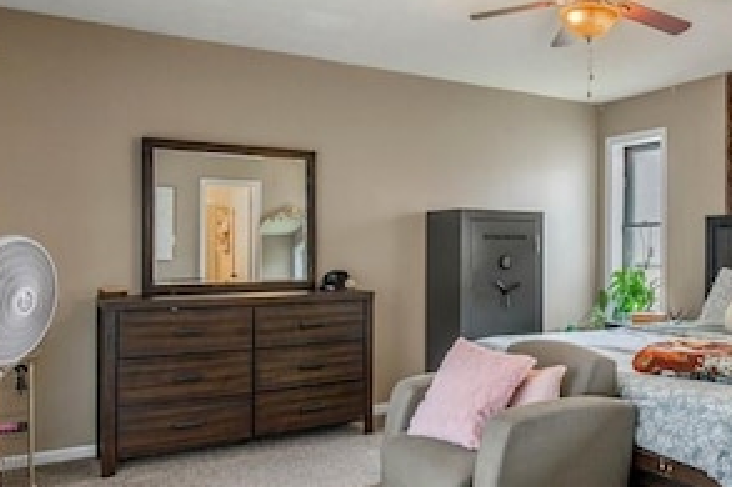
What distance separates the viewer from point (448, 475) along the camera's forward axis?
251 centimetres

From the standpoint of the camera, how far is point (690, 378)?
2.72 m

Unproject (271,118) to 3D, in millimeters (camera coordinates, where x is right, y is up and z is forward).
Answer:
(-583, 837, 5103)

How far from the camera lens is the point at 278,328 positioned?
15.1 ft

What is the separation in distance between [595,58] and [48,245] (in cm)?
360

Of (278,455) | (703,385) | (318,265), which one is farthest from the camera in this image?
(318,265)

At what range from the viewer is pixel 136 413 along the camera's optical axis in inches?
169

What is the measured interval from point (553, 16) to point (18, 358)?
3.14m

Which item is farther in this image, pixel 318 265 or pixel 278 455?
pixel 318 265

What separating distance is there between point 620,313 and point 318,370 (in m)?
2.52

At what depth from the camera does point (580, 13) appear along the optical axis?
295 cm

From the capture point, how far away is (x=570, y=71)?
513 cm

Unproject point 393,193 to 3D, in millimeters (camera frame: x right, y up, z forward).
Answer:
(243, 373, 5469)

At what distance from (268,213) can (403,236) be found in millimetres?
1031

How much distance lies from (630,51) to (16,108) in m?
3.69

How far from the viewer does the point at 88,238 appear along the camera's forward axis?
4693mm

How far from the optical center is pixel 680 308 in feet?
17.5

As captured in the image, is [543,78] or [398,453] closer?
[398,453]

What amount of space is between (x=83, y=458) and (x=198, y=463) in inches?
28.7

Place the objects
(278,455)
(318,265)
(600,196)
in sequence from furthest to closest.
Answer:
1. (600,196)
2. (318,265)
3. (278,455)

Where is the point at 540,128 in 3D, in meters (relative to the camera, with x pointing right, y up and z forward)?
(1.52, 0.99, 6.00)

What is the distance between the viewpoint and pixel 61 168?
4647mm

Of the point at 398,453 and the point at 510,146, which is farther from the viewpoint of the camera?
the point at 510,146
